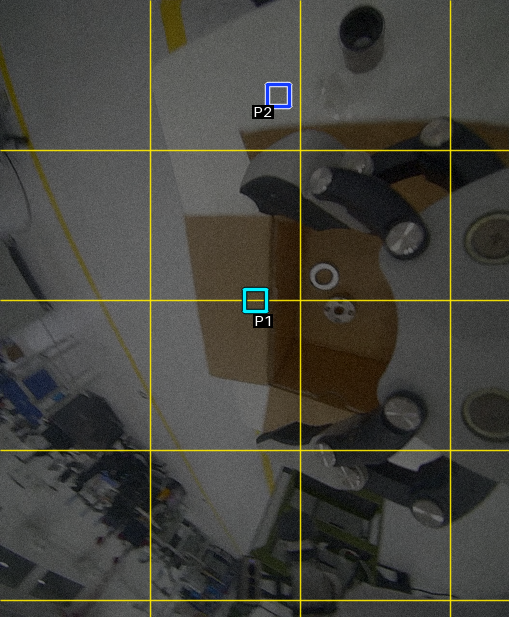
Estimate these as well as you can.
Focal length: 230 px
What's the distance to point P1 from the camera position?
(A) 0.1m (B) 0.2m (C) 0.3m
(C) 0.3m
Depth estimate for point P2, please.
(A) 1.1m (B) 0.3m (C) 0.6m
(B) 0.3m
